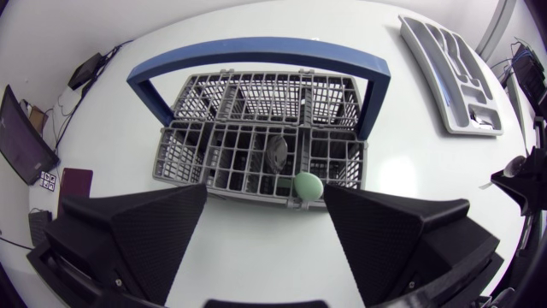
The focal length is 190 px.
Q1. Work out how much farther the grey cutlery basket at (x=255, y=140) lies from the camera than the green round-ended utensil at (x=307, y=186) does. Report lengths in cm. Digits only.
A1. 4.8

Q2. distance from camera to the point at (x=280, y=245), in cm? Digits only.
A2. 24.5

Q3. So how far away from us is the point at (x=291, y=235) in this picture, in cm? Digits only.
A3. 24.9

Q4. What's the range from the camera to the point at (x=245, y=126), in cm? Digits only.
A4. 19.2

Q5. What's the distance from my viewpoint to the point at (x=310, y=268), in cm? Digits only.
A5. 22.4

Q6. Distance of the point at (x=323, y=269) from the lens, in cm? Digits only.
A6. 21.9

